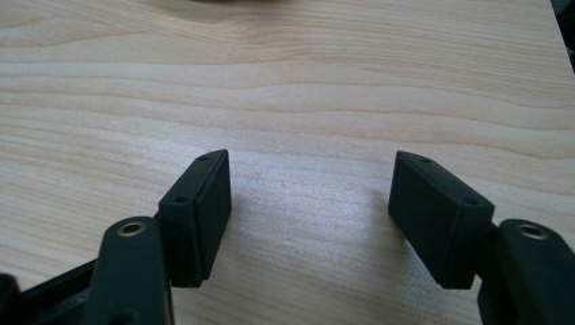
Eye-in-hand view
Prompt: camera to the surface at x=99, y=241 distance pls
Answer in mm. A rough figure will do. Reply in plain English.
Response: Estimated at 106mm.

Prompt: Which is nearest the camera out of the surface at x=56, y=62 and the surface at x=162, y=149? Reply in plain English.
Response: Should be the surface at x=162, y=149.

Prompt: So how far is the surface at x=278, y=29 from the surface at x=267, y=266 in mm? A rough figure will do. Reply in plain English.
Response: 121mm or so.

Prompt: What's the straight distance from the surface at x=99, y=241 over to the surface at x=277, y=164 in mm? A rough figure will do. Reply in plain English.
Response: 71mm

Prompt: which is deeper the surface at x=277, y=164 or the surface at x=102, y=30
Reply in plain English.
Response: The surface at x=102, y=30 is the farther one.

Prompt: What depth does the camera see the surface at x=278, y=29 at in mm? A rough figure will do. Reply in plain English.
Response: Maybe 158mm.

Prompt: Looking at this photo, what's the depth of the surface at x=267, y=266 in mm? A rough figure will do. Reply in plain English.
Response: Its depth is about 102mm.

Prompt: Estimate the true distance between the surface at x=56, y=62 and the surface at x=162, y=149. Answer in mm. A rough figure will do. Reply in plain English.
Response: Best guess: 80mm.

